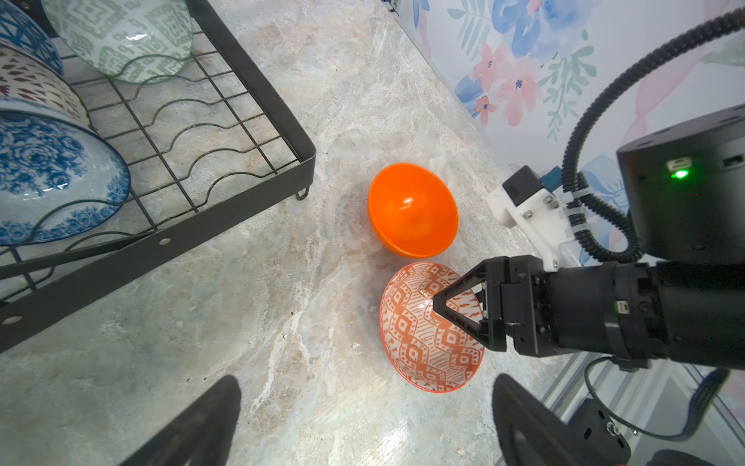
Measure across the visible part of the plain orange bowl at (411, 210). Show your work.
Actual size ≈ 11.3 cm
Edge pixels: (368, 210), (458, 210)
Size in the image = 458 - 368 = 90 px
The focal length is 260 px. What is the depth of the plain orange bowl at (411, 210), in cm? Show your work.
Distance = focal length · actual size / size in the image = 260 · 11.3 / 90 = 32.6 cm
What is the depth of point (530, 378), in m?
0.33
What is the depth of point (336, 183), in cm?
35.0
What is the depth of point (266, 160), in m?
0.30
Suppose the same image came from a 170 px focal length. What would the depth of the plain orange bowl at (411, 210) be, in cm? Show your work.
Distance = focal length · actual size / size in the image = 170 · 11.3 / 90 = 21.3 cm
